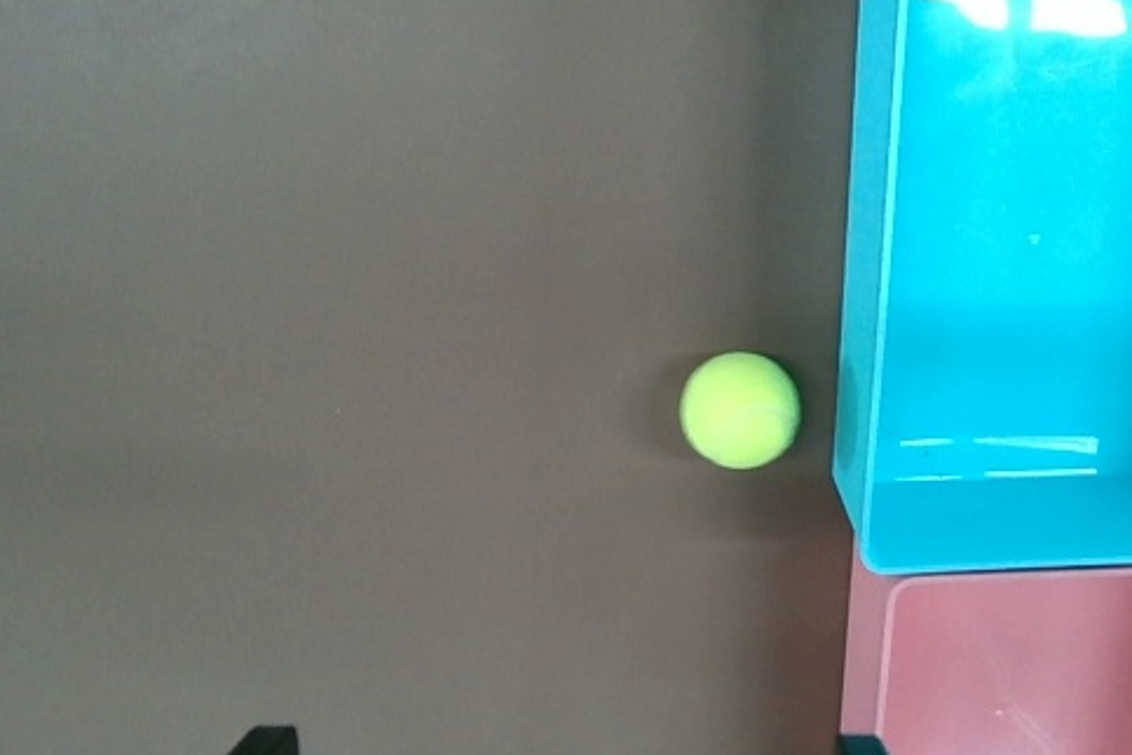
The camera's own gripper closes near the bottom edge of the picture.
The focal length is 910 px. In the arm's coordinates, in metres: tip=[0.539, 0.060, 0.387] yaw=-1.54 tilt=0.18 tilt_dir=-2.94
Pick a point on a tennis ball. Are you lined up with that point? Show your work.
Tennis ball: pixel (739, 402)
Going straight down, the gripper lands at: (587, 330)
Gap right in the image ~ 0.083 m
Gap up in the image ~ -0.032 m
Image right, in the arm's axes = (cos(yaw), sin(yaw)) = (cos(-1.54), sin(-1.54)) = (0.031, -1.000)
Image up, in the arm's axes = (-sin(yaw), cos(yaw)) = (1.000, 0.031)
Move = gap right * image right + gap up * image up = 0.083 * (0.031, -1.000) + (-0.032) * (1.000, 0.031) = (-0.029, -0.084) m
New position = tip + move = (0.539, 0.060) + (-0.029, -0.084) = (0.510, -0.024) m
Length of the move = sqrt((-0.029)**2 + (-0.084)**2) = 0.089 m
Lined up (within 0.02 m)? 0.089 >= 0.02, so no
